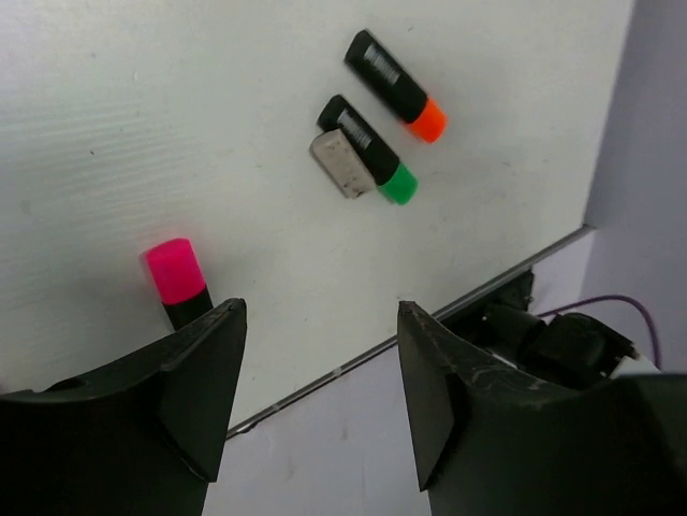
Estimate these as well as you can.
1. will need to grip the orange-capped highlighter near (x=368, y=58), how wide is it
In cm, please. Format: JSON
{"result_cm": 2.5}
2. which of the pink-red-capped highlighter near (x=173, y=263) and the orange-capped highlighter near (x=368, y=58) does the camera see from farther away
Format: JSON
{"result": "orange-capped highlighter"}
